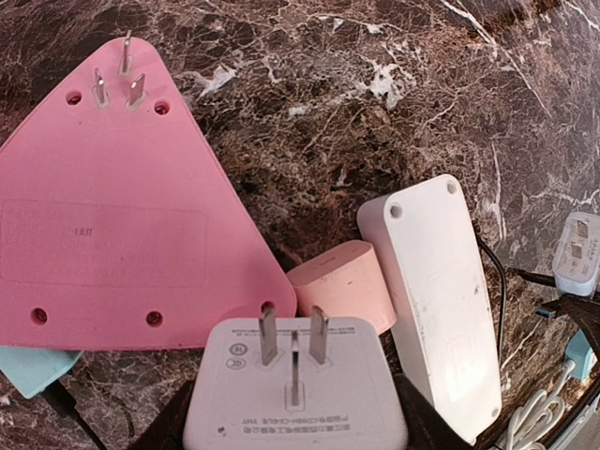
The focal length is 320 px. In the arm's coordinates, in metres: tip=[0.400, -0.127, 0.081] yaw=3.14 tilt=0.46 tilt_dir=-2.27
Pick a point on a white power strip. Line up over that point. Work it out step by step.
White power strip: pixel (436, 299)
Spot straight below the gripper: (258, 326)
Gap right in the image ≈ 0.078 m
Gap up in the image ≈ 0.015 m
Image right, in the arm's axes = (cos(yaw), sin(yaw)) = (cos(3.14), sin(3.14)) = (-1.000, 0.002)
Image up, in the arm's axes = (-sin(yaw), cos(yaw)) = (-0.002, -1.000)
Move = gap right × image right + gap up × image up = 0.078 × (-1.000, 0.002) + 0.015 × (-0.002, -1.000) = (-0.078, -0.015) m
Target = tip + move = (0.400, -0.127) + (-0.078, -0.015) = (0.322, -0.142) m
Distance to move = √((-0.078)² + (-0.015)²) = 0.079 m
Lined up already (within 0.02 m)? 0.079 ≥ 0.02, so no
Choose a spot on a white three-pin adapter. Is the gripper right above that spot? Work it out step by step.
White three-pin adapter: pixel (296, 376)
Spot straight below the gripper: (258, 326)
Gap right in the image ≈ -0.006 m, ignoring height (the point only appears right of the landing spot because of the viewpoint)
Gap up in the image ≈ 0.020 m, ignoring height (the point only appears below the landing spot because of the viewpoint)
Image right, in the arm's axes = (cos(yaw), sin(yaw)) = (cos(3.14), sin(3.14)) = (-1.000, 0.002)
Image up, in the arm's axes = (-sin(yaw), cos(yaw)) = (-0.002, -1.000)
Move = gap right × image right + gap up × image up = -0.006 × (-1.000, 0.002) + 0.020 × (-0.002, -1.000) = (0.006, -0.020) m
Target = tip + move = (0.400, -0.127) + (0.006, -0.020) = (0.406, -0.147) m
Distance to move = √(0.006² + (-0.020)²) = 0.021 m
Lined up (within 0.02 m)? 0.021 ≥ 0.02, so no
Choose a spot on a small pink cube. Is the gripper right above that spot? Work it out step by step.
Small pink cube: pixel (341, 281)
Spot straight below the gripper: (258, 326)
Gap right in the image ≈ 0.032 m
Gap up in the image ≈ 0.027 m
Image right, in the arm's axes = (cos(yaw), sin(yaw)) = (cos(3.14), sin(3.14)) = (-1.000, 0.002)
Image up, in the arm's axes = (-sin(yaw), cos(yaw)) = (-0.002, -1.000)
Move = gap right × image right + gap up × image up = 0.032 × (-1.000, 0.002) + 0.027 × (-0.002, -1.000) = (-0.032, -0.027) m
Target = tip + move = (0.400, -0.127) + (-0.032, -0.027) = (0.368, -0.154) m
Distance to move = √((-0.032)² + (-0.027)²) = 0.042 m
Lined up (within 0.02 m)? 0.042 ≥ 0.02, so no
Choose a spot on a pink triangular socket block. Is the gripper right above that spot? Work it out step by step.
Pink triangular socket block: pixel (112, 216)
Spot straight below the gripper: (258, 326)
Gap right in the image ≈ -0.058 m
Gap up in the image ≈ 0.059 m
Image right, in the arm's axes = (cos(yaw), sin(yaw)) = (cos(3.14), sin(3.14)) = (-1.000, 0.002)
Image up, in the arm's axes = (-sin(yaw), cos(yaw)) = (-0.002, -1.000)
Move = gap right × image right + gap up × image up = -0.058 × (-1.000, 0.002) + 0.059 × (-0.002, -1.000) = (0.058, -0.059) m
Target = tip + move = (0.400, -0.127) + (0.058, -0.059) = (0.458, -0.186) m
Distance to move = √(0.058² + (-0.059)²) = 0.083 m
Lined up (within 0.02 m)? 0.083 ≥ 0.02, so no
